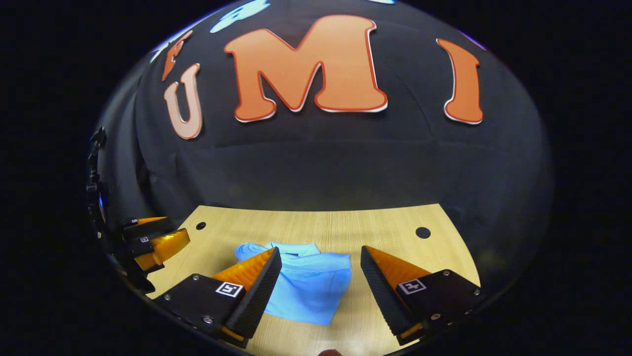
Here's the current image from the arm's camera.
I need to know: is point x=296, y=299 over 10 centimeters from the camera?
Yes.
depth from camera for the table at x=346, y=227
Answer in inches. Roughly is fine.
17
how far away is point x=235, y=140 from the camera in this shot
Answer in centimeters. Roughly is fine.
37
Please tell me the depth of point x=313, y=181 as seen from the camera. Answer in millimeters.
428
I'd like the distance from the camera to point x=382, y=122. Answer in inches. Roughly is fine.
11
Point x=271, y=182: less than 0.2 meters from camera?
No.
